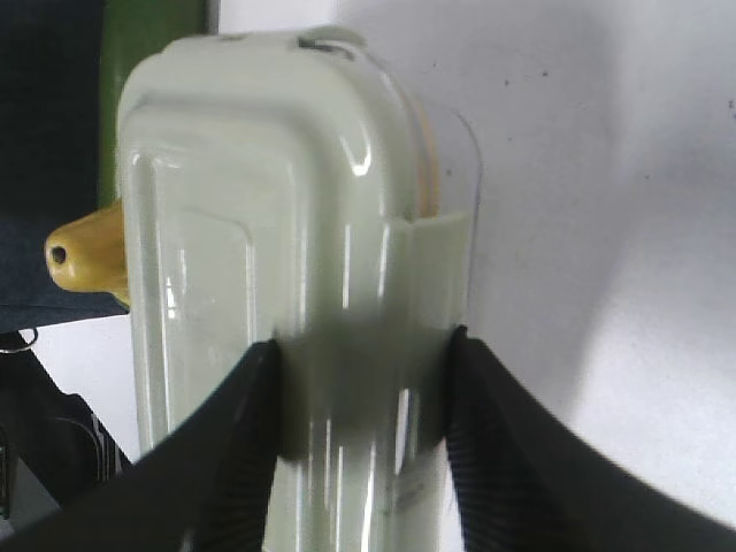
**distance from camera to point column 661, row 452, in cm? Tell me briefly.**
13.7 cm.

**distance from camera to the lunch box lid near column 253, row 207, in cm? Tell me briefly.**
11.0 cm.

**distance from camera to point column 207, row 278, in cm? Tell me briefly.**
12.7 cm.

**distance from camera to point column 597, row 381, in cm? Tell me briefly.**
14.7 cm.

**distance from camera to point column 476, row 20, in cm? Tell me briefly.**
15.6 cm.

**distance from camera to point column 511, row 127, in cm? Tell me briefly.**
15.4 cm.

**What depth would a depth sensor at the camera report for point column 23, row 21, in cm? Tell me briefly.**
Somewhere near 26.6 cm.

